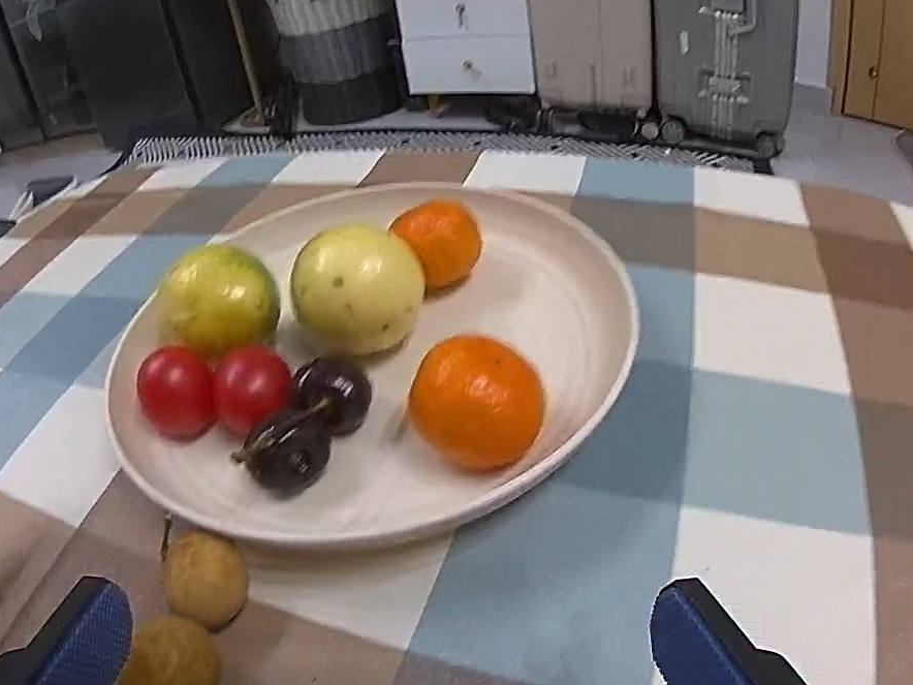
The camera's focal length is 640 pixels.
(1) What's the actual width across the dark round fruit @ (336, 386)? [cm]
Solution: Just about 3.0 centimeters.
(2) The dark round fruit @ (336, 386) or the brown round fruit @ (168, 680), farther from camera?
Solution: The farther one is the dark round fruit.
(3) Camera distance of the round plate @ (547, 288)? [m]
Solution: I'd estimate 0.281 meters.
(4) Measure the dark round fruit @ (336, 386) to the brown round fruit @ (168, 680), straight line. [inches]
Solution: Somewhere around 4.6 inches.
